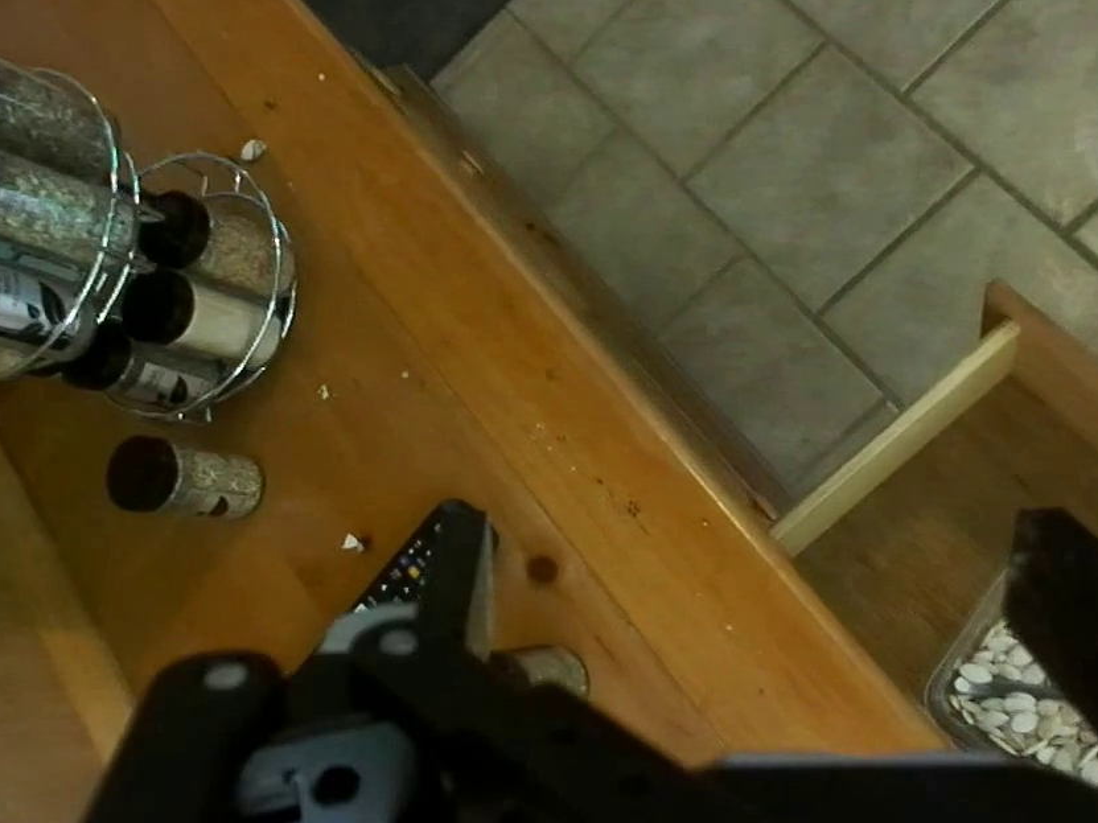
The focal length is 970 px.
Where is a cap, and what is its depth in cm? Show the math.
Pixel: (140, 461)
Opposite edges: (142, 436), (142, 511)
Apparent span = 511 - 436 = 75 px
True span ~ 4.3 cm
Distance from the camera = focal length * true span / apparent span = 970 * 4.3 / 75 = 55.6 cm
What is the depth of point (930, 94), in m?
1.385
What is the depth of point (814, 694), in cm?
48.3
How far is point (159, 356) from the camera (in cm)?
58.8
